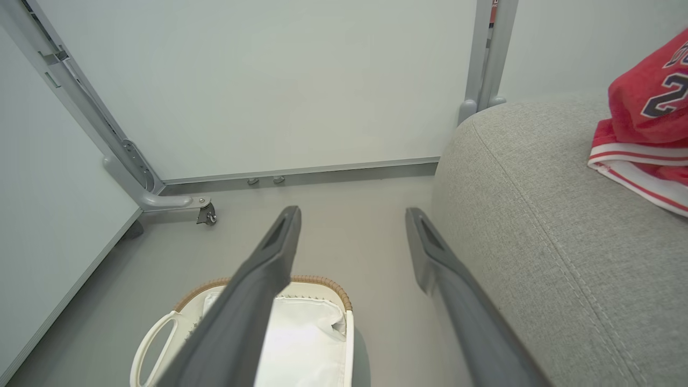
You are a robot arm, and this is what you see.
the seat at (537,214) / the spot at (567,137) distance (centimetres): 11.2
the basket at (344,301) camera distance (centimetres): 38.4
